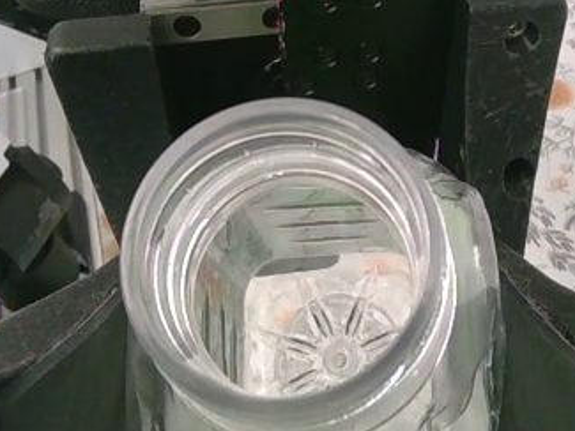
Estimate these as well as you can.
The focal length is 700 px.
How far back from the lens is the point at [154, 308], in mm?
104 millimetres
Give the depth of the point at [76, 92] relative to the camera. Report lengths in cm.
14.1 centimetres
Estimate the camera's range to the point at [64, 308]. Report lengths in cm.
10.0 centimetres
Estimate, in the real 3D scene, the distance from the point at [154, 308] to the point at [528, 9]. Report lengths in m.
0.096 metres
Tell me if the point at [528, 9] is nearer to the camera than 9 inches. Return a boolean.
True
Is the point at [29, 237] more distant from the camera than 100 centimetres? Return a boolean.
False
